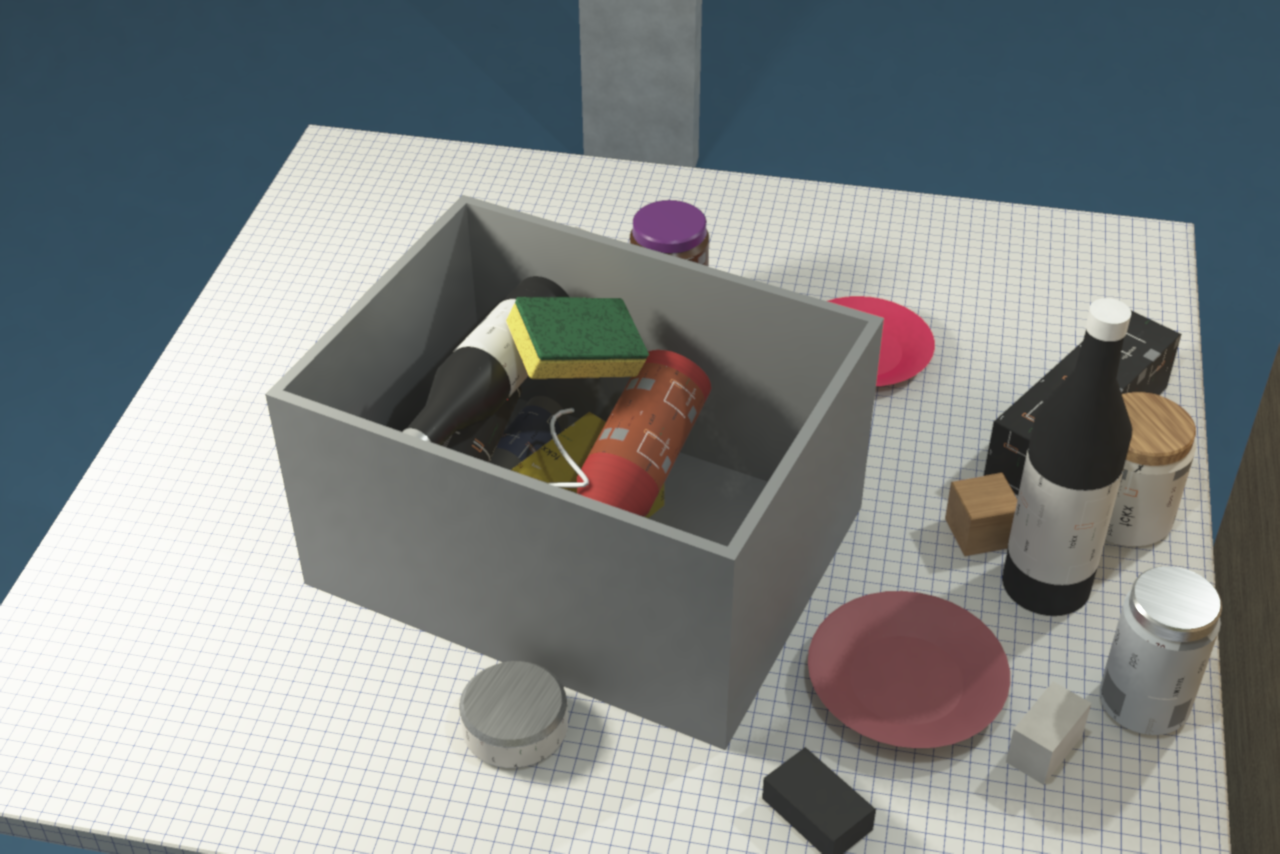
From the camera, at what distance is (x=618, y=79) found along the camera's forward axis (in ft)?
10.904

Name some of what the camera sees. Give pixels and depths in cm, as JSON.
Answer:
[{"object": "jar", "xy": [1160, 650], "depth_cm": 126.9}]

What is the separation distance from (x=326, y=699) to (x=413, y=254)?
1.252ft

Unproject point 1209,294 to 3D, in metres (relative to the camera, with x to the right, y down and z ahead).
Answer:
(1.063, -0.247, 3.152)

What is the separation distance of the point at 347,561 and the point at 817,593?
401mm

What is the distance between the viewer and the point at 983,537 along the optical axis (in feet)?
4.827

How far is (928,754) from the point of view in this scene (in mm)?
1328

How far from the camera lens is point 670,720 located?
134.0 centimetres

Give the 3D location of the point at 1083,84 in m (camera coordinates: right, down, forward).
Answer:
(0.972, -0.750, 3.699)

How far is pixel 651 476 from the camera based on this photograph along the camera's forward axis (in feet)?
4.584

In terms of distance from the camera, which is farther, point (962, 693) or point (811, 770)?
point (962, 693)

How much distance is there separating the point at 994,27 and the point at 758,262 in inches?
91.23

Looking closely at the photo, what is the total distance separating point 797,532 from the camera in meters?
1.331

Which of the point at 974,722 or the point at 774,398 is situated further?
the point at 774,398

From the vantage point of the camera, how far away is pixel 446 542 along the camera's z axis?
1.328 meters

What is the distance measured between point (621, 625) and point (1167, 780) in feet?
1.446

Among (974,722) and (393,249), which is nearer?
(974,722)

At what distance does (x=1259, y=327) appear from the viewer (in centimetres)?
308.0
